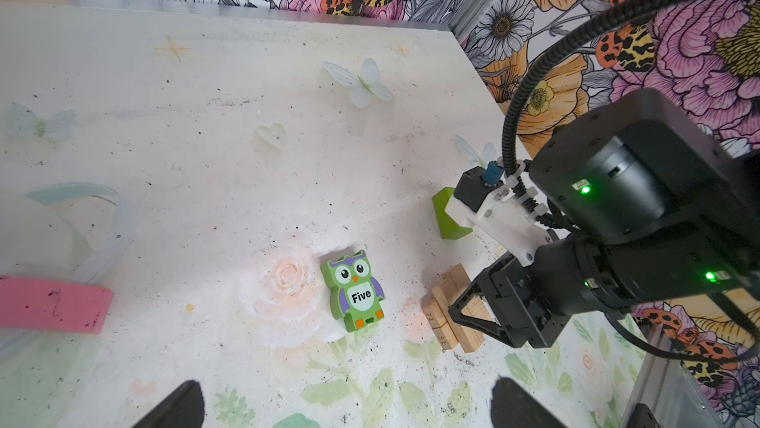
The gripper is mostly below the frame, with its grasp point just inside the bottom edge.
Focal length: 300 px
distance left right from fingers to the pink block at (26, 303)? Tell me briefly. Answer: Probably 20.8 cm to the left.
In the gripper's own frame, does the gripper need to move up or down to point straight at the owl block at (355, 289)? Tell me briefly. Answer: It's down in the gripper's frame.
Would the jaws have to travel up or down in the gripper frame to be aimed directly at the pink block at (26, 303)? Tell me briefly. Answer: The gripper should go down.
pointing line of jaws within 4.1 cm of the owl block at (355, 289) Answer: No
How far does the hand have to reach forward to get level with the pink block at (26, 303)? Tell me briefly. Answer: 9.4 cm ahead.
